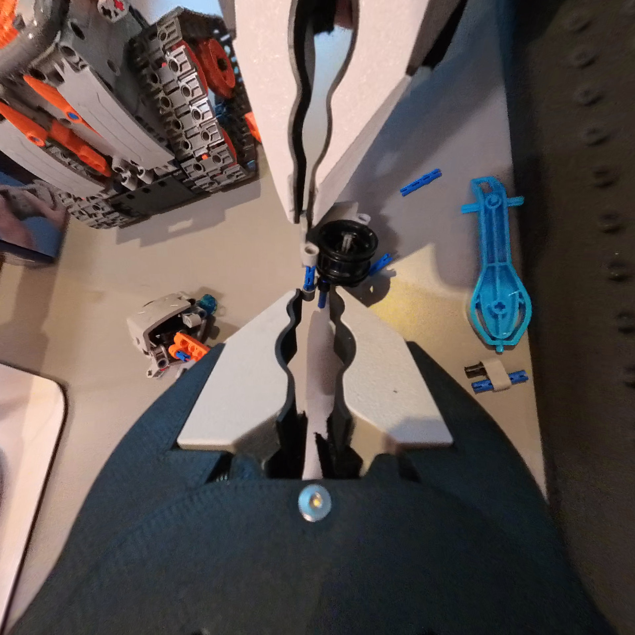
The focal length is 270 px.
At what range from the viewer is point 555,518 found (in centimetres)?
11.3

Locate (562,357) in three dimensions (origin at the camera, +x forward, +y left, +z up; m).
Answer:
(0.117, -0.108, -0.018)

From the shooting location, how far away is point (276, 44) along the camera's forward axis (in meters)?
0.087

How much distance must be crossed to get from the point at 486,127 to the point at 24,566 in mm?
458

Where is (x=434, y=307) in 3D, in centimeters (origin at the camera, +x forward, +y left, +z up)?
(15.1, -6.6, 0.6)

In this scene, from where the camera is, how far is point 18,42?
0.118 meters

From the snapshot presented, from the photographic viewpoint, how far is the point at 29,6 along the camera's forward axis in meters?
0.120

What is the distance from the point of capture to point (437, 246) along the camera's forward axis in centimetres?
15.7

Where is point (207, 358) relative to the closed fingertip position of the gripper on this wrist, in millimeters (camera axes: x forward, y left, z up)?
(-65, 36, -29)

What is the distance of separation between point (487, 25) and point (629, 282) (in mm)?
186

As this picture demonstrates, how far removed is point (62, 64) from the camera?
0.423ft

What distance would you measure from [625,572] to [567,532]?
16 millimetres

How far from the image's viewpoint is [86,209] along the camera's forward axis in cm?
21.5

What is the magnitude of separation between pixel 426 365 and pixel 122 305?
25.4 cm

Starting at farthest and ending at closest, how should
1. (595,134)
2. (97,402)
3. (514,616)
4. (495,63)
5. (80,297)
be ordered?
1. (80,297)
2. (97,402)
3. (495,63)
4. (595,134)
5. (514,616)

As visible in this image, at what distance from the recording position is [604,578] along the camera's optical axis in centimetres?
9.9

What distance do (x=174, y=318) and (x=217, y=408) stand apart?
13.4cm

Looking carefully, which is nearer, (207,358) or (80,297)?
(207,358)

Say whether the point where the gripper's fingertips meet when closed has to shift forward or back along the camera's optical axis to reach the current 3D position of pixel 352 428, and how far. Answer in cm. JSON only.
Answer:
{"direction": "back", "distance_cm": 8.2}

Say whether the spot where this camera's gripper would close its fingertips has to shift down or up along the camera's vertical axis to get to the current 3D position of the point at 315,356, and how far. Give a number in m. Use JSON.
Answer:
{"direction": "down", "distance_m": 0.040}

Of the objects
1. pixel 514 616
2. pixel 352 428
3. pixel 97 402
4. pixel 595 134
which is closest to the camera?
pixel 514 616

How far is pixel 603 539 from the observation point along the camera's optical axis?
0.329 feet

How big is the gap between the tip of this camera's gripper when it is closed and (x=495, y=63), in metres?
0.181

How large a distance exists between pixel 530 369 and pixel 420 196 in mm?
114

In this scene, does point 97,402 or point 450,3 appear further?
point 97,402

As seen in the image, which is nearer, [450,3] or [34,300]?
[450,3]

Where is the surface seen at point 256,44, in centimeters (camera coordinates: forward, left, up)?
(8.8, 2.0, 9.0)
